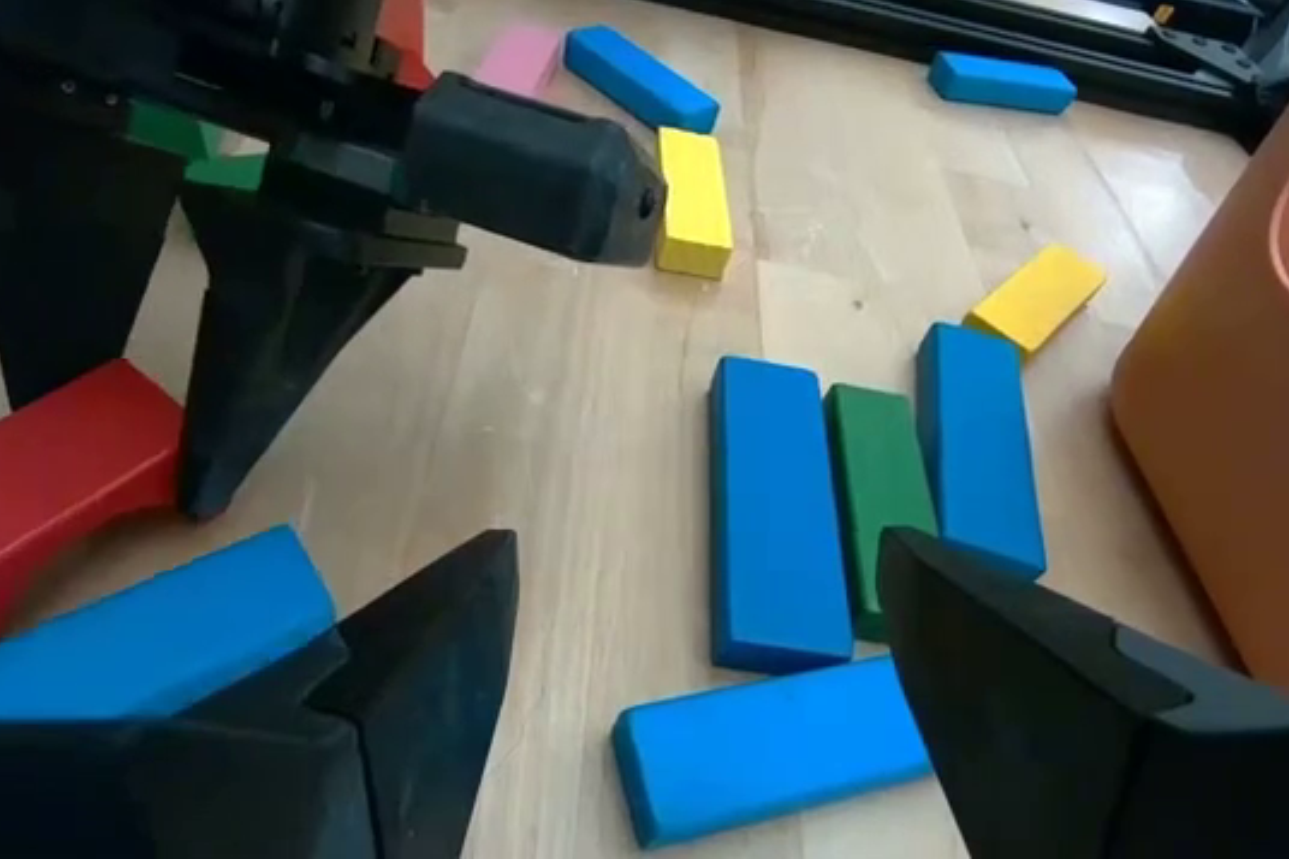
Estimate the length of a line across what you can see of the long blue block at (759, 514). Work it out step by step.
True size ≈ 3.2 cm
Edge pixels: (713, 514), (835, 514)
Size in pixels = 835 − 713 = 122 px
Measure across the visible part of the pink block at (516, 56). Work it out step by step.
True size ≈ 2.7 cm
Edge pixels: (493, 48), (554, 69)
Size in pixels = √((554 − 493)² + (69 − 48)²) = 65 px
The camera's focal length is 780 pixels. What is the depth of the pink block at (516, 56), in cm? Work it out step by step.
Depth = focal length × true size ÷ size in pixels = 780 × 2.7 ÷ 65 = 32.4 cm
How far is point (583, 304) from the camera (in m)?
0.252
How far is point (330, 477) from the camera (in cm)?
19.3
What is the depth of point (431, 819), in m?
0.075
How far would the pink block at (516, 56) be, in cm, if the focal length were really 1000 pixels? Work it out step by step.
Depth = focal length × true size ÷ size in pixels = 1000 × 2.7 ÷ 65 = 41.5 cm
